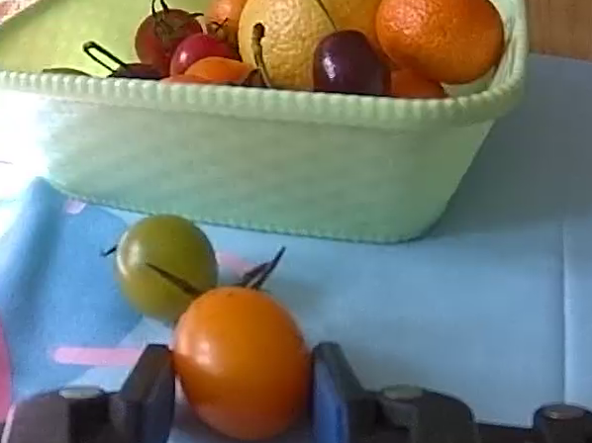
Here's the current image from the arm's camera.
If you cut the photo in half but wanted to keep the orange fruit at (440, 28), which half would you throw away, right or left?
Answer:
Left
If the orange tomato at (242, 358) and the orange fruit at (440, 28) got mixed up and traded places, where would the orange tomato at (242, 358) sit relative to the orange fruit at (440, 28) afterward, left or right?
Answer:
Right
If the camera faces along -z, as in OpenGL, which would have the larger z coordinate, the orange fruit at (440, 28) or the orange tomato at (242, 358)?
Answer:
The orange tomato
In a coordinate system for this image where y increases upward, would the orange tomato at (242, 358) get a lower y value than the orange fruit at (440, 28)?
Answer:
Yes
